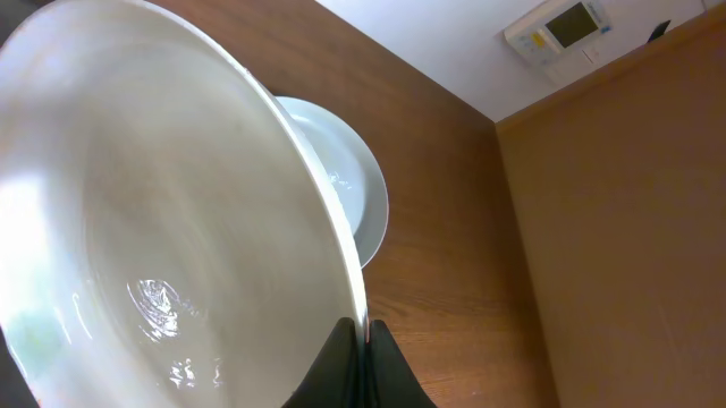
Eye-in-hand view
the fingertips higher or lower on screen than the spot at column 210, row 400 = Higher.
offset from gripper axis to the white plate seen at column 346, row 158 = Left: 0.7 inches, down: 2.2 inches.
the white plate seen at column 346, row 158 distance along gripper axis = 13.0 inches.
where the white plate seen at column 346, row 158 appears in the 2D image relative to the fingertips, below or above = Above.
